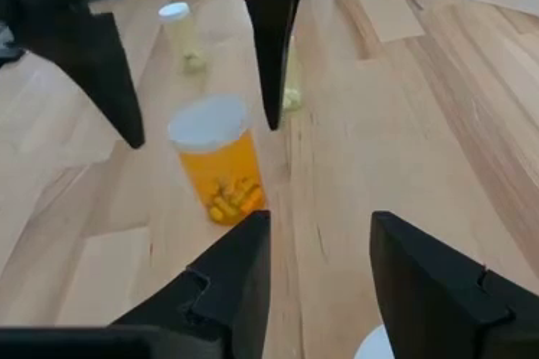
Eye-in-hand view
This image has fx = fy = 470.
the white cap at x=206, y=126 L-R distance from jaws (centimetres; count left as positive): 5.2
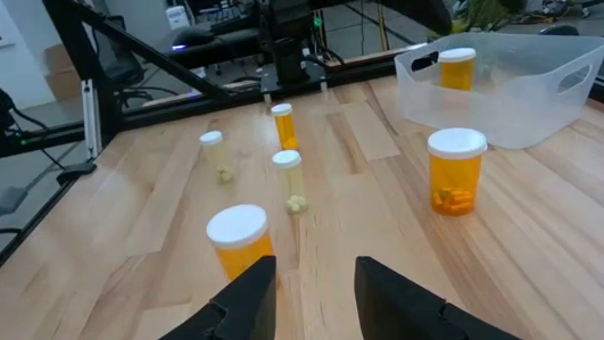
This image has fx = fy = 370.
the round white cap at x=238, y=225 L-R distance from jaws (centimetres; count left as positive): 4.6
